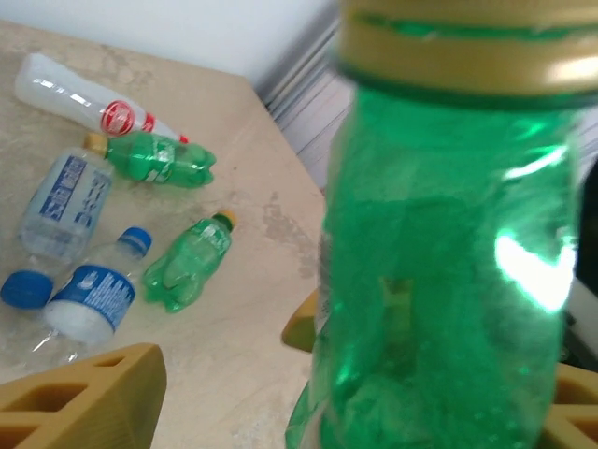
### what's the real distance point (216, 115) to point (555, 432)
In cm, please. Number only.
68.8

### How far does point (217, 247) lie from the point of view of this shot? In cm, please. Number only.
41.0

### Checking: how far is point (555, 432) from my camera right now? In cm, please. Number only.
5.2

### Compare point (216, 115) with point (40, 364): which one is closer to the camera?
point (40, 364)

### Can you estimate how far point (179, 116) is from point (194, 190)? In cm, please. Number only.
15.2

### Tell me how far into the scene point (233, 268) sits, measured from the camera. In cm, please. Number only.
49.7

